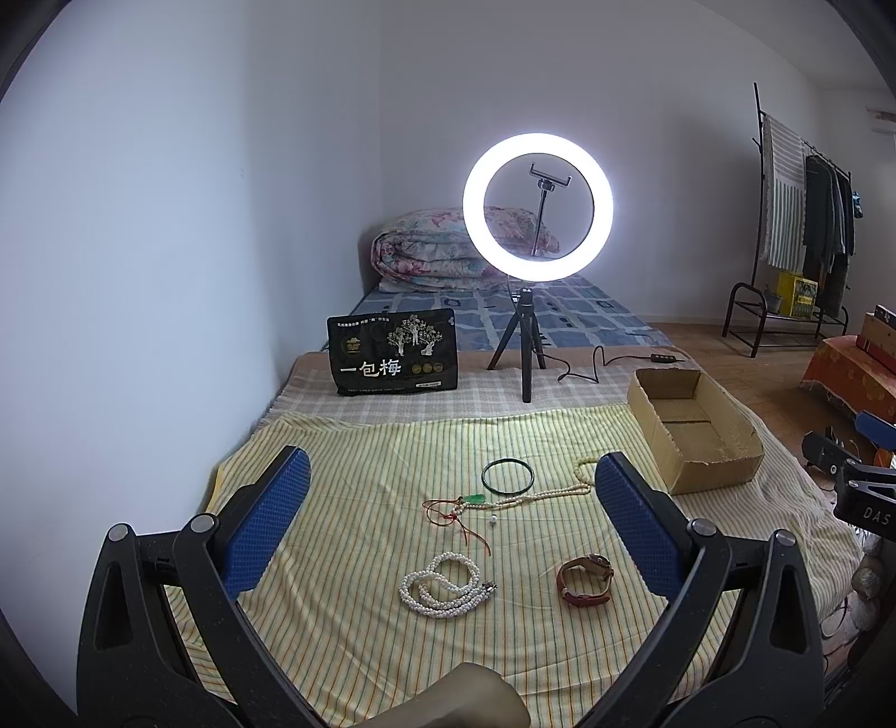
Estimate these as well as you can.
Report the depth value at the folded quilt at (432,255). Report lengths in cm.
129.9 centimetres

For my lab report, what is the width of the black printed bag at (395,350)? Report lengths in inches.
5.9 inches

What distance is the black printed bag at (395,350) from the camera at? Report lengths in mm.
626 millimetres

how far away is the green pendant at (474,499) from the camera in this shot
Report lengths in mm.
402 millimetres

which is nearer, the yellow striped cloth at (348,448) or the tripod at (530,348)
The yellow striped cloth

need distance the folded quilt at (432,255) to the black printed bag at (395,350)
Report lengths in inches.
30.3 inches

